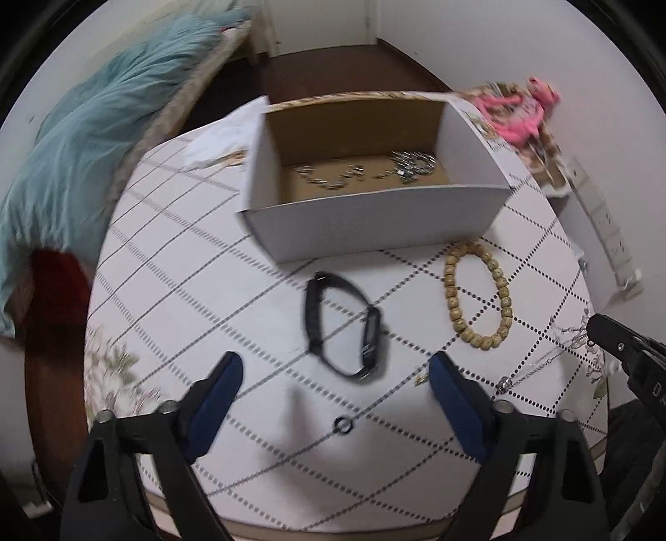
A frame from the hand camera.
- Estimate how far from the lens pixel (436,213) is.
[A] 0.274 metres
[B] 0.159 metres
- [B]
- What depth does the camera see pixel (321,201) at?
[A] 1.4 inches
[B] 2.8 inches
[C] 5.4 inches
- [C]
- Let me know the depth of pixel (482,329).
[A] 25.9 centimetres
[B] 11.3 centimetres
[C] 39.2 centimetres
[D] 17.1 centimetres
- [D]
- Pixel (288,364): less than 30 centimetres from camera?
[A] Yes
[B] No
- [A]
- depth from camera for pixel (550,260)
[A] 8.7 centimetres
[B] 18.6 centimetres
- [B]
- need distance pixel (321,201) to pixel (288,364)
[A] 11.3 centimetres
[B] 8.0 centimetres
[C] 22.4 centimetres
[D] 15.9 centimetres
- [A]
